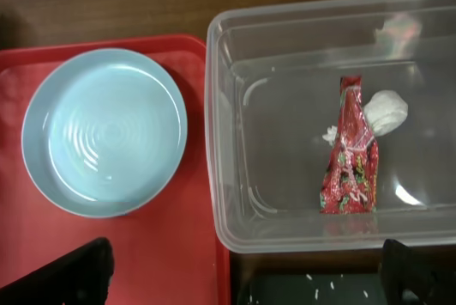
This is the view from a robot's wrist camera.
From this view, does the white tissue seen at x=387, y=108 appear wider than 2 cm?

Yes.

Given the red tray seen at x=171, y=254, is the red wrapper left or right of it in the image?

right

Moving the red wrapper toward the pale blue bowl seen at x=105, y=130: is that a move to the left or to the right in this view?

left

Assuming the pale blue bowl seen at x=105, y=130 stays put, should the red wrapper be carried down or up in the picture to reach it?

up

